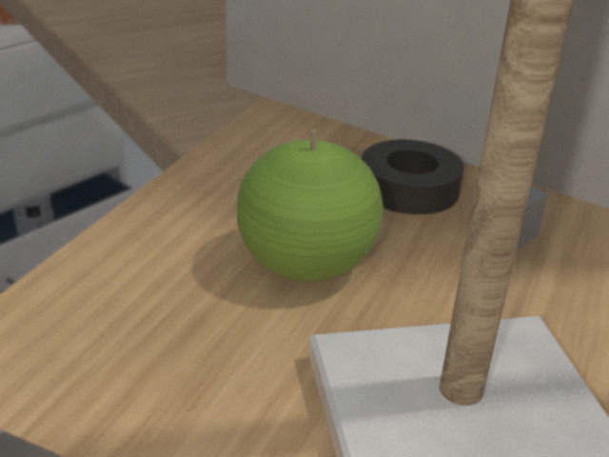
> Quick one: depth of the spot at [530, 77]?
23.6cm
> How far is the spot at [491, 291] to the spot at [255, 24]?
36.0cm
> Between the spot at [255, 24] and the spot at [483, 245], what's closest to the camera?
the spot at [483, 245]
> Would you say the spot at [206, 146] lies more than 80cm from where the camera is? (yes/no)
no
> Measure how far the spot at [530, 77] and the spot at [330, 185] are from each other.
14.0cm
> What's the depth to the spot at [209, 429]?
31.2cm
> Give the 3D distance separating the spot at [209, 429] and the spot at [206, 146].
25.5cm
